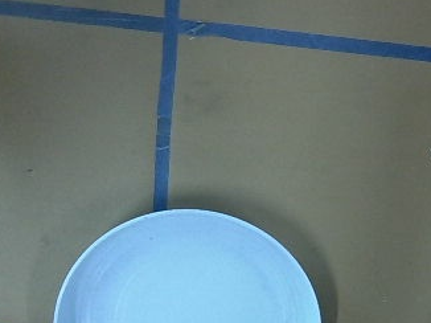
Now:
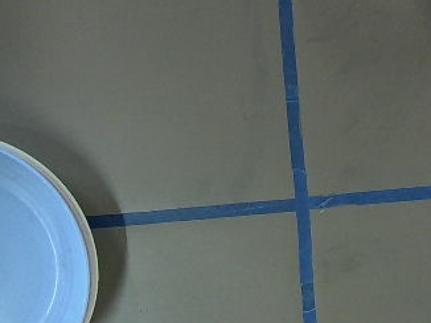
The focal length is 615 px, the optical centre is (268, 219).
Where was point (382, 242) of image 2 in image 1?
[252, 87]
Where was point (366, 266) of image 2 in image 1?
[230, 110]
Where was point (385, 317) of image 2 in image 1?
[241, 168]
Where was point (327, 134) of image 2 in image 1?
out of view
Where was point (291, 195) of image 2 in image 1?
[160, 13]
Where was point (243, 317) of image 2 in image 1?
[88, 141]
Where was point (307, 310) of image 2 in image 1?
[159, 146]
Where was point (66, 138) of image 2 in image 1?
out of view
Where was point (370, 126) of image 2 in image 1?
out of view
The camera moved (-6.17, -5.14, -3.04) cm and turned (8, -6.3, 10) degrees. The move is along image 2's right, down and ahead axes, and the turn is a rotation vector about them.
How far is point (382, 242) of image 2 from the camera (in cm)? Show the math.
In image 1: (252, 87)
Lens distortion: small
Corrected for the turn = (252, 87) rotated by (-8, 6.3, -10) degrees = (304, 173)
Disparity in x = 304 − 382 = -78 px
Pixels from centre = 304 − 268 = 36 px
Depth = (focal length × move right − pixels from centre × move ahead) / disparity = (615 × (-6.17) − 36 × (-3.04)) / (-78) = (-3794.55 − (-109.44)) / (-78) = -3685.11 / (-78) = 47.2 cm
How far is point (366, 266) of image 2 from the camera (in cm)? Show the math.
In image 1: (230, 110)
Lens distortion: small
Corrected for the turn = (230, 110) rotated by (-8, 6.3, -10) degrees = (287, 199)
Disparity in x = 287 − 366 = -79 px
Pixels from centre = 287 − 268 = 19 px
Depth = (focal length × move right − pixels from centre × move ahead) / disparity = (615 × (-6.17) − 19 × (-3.04)) / (-79) = (-3794.55 − (-57.76)) / (-79) = -3736.79 / (-79) = 47.3 cm
